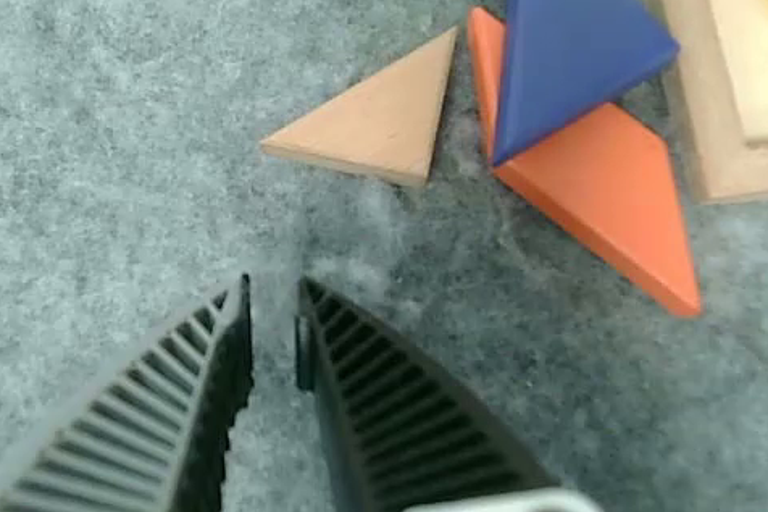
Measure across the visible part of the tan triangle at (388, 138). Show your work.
Real size ≈ 2.4 cm
Edges: (356, 83), (416, 184)
Size in pixels = √((416 − 356)² + (184 − 83)²) = 117 px
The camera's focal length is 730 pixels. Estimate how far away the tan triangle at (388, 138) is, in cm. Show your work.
Depth = focal length × real size / size in pixels = 730 × 2.4 / 117 = 15.0 cm
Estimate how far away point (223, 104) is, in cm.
16.2
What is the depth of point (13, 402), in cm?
15.1
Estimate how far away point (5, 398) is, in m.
0.151
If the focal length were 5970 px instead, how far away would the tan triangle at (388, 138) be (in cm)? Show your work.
Depth = focal length × real size / size in pixels = 5970 × 2.4 / 117 = 122.5 cm
